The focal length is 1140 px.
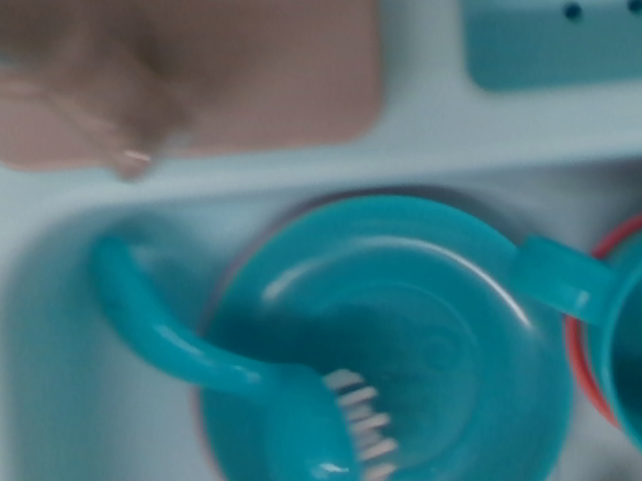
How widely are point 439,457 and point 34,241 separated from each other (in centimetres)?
12.1

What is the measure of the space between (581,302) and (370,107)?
2.41 inches

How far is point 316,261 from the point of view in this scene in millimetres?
300

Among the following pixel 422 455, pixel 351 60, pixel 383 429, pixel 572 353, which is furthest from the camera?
pixel 422 455

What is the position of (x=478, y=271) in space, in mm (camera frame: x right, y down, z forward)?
(41, 8, 297)

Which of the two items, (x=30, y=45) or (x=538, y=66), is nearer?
(x=30, y=45)

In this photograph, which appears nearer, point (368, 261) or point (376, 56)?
point (376, 56)

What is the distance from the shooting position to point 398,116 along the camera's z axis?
244mm

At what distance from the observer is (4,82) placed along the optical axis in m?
0.19

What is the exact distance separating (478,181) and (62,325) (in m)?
0.11

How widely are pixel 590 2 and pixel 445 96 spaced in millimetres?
62

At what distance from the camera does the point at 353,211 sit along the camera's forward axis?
29.6 centimetres

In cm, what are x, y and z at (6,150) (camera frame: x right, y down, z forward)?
(-6.3, -1.8, 23.4)

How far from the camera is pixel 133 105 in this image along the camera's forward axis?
0.20 meters

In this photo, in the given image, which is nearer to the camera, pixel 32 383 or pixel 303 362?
pixel 32 383

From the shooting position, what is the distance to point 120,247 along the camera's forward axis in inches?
11.53

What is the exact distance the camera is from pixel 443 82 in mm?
242

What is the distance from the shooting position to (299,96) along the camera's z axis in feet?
0.75

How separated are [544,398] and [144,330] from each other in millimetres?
104

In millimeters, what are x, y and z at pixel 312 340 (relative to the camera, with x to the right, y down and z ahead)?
(-2, 27, 305)

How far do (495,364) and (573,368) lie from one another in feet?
0.13

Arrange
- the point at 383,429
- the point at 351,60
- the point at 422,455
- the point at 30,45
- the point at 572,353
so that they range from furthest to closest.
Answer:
the point at 422,455, the point at 383,429, the point at 572,353, the point at 351,60, the point at 30,45

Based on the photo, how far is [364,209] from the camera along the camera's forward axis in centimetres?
29.5
